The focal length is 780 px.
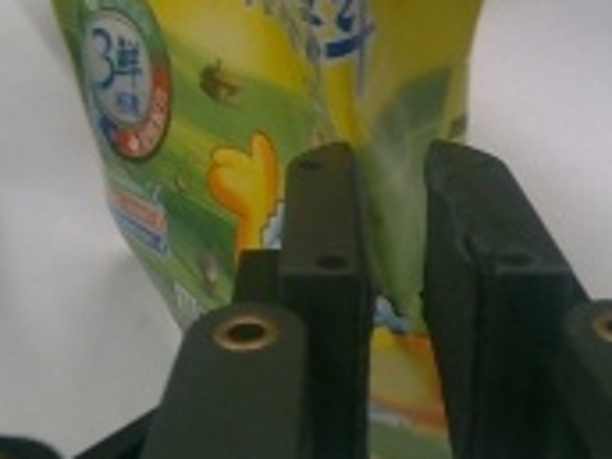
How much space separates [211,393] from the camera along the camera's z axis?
2.48 inches

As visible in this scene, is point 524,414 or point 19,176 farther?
point 19,176

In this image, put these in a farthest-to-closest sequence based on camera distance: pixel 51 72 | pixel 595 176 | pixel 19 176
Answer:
pixel 51 72 > pixel 19 176 > pixel 595 176

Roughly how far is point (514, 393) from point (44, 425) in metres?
0.157

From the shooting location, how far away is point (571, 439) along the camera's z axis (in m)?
0.073

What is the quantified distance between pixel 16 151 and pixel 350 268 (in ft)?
0.816

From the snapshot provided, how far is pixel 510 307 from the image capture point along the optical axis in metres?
0.076

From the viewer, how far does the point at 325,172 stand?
0.313 feet

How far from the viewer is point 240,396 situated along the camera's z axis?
0.062 metres

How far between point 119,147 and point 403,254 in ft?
0.318

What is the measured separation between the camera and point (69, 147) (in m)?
0.291

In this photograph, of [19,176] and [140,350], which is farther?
[19,176]

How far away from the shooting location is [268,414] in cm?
6.1

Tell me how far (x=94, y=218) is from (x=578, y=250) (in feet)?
0.504

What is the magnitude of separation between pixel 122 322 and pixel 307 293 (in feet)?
0.527

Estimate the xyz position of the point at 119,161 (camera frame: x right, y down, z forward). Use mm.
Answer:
(-47, -17, 194)

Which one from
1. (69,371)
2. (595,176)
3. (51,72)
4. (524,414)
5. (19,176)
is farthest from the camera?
(51,72)

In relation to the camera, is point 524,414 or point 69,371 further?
point 69,371

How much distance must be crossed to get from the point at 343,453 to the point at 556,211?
172mm

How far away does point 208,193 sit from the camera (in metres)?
0.175

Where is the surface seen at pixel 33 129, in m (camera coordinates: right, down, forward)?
(-0.107, -0.039, 0.304)

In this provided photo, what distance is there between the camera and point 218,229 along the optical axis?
0.178 meters

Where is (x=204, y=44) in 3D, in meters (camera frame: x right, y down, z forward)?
(-0.020, -0.037, 0.151)
